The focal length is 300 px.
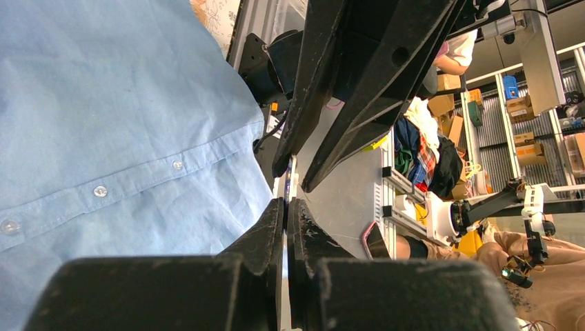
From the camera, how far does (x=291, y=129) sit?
15.3 centimetres

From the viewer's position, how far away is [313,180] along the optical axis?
0.500 feet

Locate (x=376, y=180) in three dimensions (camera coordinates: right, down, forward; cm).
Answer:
(21.4, 3.0, 77.3)

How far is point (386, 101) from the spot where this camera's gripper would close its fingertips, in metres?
0.080

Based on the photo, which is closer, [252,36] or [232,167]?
[232,167]

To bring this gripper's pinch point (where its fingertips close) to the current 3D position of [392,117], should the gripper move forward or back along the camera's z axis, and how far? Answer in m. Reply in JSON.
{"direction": "forward", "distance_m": 0.033}

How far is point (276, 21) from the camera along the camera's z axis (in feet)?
1.926

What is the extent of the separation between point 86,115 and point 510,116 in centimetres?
414.9

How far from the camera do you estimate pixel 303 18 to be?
66.1 cm

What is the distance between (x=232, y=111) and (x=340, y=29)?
0.309 m

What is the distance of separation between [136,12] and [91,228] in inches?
10.57

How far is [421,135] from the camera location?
3.992 feet

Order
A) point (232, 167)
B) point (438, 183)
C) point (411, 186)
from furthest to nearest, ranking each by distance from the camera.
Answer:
point (438, 183) > point (411, 186) > point (232, 167)

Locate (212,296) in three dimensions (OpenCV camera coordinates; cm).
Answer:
(-0.8, 1.3, 3.1)

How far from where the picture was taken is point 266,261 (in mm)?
72

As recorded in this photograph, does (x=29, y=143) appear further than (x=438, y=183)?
No

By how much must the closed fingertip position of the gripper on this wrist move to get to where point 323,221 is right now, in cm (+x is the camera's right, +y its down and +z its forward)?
(5.9, 8.4, 42.4)

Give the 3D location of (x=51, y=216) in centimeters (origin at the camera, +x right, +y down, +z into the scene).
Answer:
(-21.4, 4.2, 25.8)

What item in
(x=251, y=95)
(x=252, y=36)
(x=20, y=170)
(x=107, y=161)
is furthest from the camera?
(x=252, y=36)

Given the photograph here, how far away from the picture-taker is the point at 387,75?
135 millimetres

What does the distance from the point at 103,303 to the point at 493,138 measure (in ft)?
14.256

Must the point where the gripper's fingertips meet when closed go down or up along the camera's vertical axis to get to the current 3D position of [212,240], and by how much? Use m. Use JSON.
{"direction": "down", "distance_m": 0.072}

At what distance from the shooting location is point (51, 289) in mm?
31

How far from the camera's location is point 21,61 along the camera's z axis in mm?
264

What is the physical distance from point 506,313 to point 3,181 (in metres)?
0.326

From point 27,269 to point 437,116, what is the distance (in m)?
3.570

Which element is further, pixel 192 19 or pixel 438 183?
pixel 438 183
